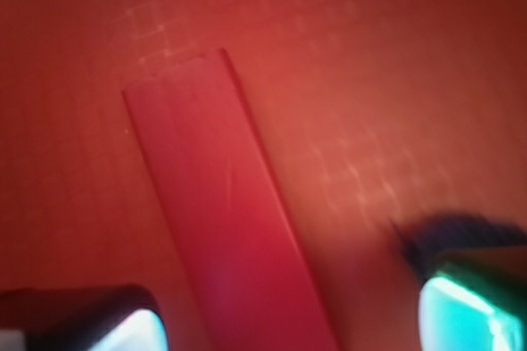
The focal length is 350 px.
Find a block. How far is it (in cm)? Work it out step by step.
Location: (232, 220)
Opposite edges: (183, 261), (288, 220)
Span in pixels = sqrt((288 - 183)**2 + (261 - 220)**2) = 113 px
Actual span ~ 2.7 cm
Depth = focal length * actual span / span in pixels = 350 * 2.7 / 113 = 8.4 cm
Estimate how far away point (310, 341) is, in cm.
8.2
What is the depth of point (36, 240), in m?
0.10
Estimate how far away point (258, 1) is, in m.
0.10
